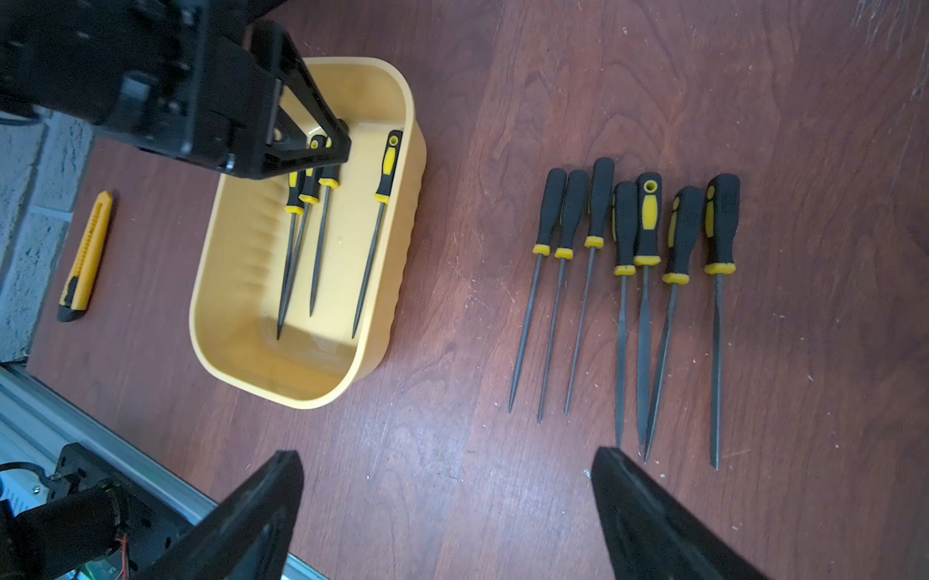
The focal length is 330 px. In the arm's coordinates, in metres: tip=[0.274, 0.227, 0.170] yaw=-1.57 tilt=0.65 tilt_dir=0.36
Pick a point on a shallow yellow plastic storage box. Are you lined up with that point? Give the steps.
Shallow yellow plastic storage box: pixel (301, 369)
Where the gripper would land, going straight down: (506, 388)
Offset right in the image ≈ -0.172 m
Offset up in the image ≈ 0.009 m
Image right, in the arm's axes = (cos(yaw), sin(yaw)) = (cos(-1.57), sin(-1.57)) = (0.001, -1.000)
Image up, in the arm's axes = (-sin(yaw), cos(yaw)) = (1.000, 0.001)
Move = offset right * image right + offset up * image up = -0.172 * (0.001, -1.000) + 0.009 * (1.000, 0.001) = (0.009, 0.172) m
Goal = tip + move = (0.274, 0.227) + (0.009, 0.172) = (0.283, 0.399) m
Length of the move = sqrt(0.009^2 + 0.172^2) = 0.172 m
Lined up (within 0.02 m)? 0.172 >= 0.02, so no
